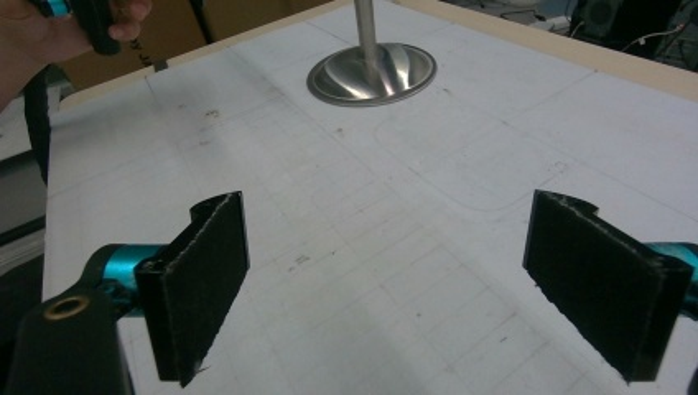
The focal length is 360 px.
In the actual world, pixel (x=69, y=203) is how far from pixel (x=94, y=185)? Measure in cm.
2.5 centimeters

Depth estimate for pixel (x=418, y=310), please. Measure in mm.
203 millimeters

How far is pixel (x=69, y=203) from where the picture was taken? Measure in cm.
31.8 centimeters

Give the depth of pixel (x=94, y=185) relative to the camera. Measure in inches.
13.1 inches

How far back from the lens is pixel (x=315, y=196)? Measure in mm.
280 millimeters

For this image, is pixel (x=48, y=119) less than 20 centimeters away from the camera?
No

